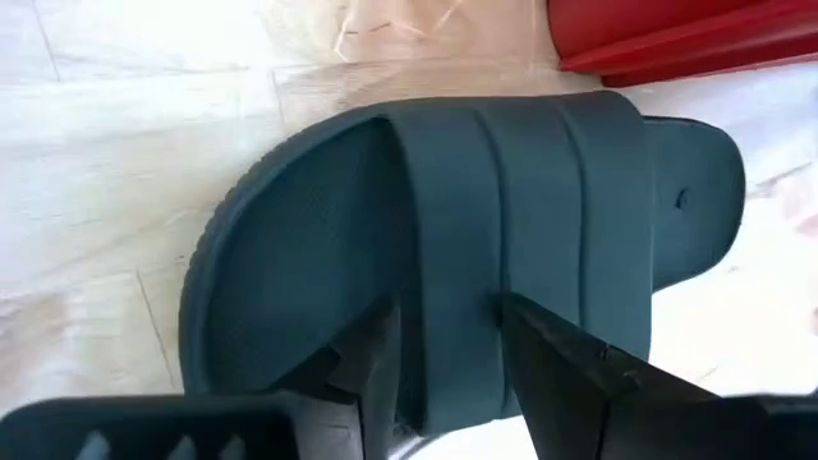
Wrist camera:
Q: in the gripper frame, how should the end effector translate to align with the black wide-strap slide located at <436, 203>?
1: 0.4 centimeters left / 2.6 centimeters down
2: 0.4 centimeters left / 2.6 centimeters up
Answer: 2
Estimate how far from the lens the black wide-strap slide located at <436, 203> is.
1: 10.8 centimeters
2: 22.2 centimeters
Answer: 1
